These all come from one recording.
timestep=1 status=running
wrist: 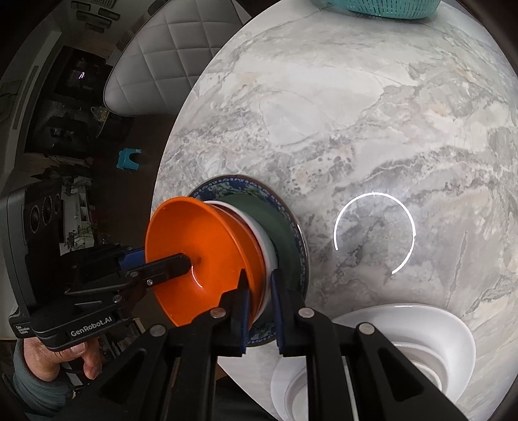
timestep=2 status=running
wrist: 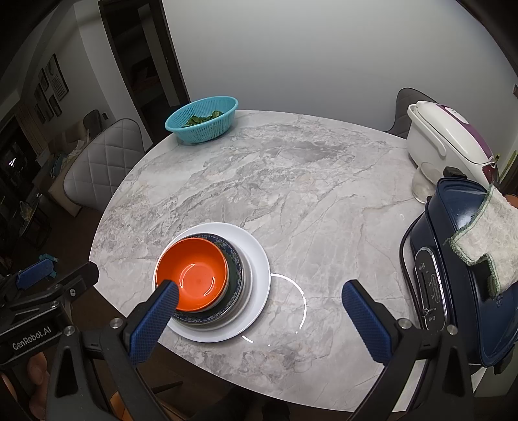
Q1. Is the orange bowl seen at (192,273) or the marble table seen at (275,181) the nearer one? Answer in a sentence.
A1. The orange bowl is in front.

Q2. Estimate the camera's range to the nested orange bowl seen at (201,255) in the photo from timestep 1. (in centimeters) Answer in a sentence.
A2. Its depth is about 16.9 cm.

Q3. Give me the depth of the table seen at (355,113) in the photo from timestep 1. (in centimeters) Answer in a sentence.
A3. The camera is 15.1 cm from the table seen at (355,113) in the photo from timestep 1.

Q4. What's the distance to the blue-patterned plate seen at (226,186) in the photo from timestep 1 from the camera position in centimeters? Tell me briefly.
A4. Looks like 16.5 cm.

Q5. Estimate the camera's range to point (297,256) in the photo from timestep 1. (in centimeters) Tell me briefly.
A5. Looks like 13.1 cm.

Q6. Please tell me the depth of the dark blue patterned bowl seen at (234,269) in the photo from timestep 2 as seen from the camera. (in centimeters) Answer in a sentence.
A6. The camera is 28.0 cm from the dark blue patterned bowl seen at (234,269) in the photo from timestep 2.

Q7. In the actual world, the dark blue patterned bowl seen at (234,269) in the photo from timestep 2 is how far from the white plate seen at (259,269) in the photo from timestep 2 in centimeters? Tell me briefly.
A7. Looks like 5.8 cm.

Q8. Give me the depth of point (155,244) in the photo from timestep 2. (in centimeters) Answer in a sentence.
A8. The depth is 39.8 cm.

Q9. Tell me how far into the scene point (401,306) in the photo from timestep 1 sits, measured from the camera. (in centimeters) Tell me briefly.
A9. About 11.1 cm from the camera.

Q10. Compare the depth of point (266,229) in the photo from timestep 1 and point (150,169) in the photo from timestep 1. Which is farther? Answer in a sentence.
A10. Point (150,169) in the photo from timestep 1 is further.

